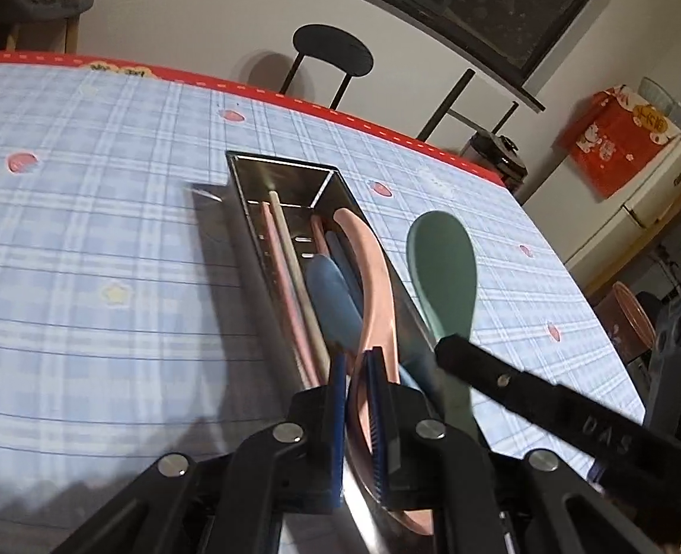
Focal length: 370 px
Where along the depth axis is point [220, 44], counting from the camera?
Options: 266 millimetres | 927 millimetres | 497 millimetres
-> 927 millimetres
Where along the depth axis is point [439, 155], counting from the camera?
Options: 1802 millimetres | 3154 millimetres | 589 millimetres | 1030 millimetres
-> 589 millimetres
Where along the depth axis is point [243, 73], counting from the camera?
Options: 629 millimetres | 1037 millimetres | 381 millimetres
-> 1037 millimetres
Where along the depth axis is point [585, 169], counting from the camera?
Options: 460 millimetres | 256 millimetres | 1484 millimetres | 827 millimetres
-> 1484 millimetres
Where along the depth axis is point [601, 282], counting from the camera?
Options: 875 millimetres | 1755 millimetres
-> 1755 millimetres
